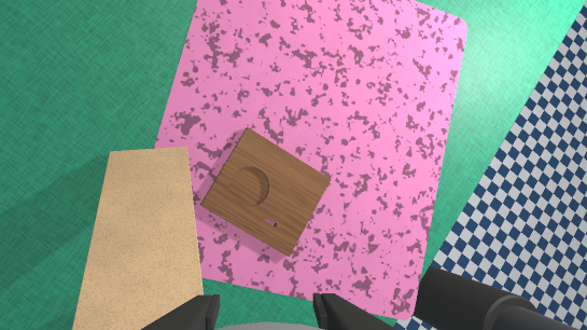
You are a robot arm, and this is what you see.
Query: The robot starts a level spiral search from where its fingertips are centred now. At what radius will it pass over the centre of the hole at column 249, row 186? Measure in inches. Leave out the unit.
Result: 2.3
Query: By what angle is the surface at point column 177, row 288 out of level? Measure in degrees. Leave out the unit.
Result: 55
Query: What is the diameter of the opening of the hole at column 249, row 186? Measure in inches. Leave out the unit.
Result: 1.8
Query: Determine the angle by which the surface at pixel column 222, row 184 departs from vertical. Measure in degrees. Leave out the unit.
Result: 89
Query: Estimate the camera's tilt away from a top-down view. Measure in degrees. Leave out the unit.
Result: 16
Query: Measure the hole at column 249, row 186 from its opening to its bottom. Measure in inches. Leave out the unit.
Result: 0.2
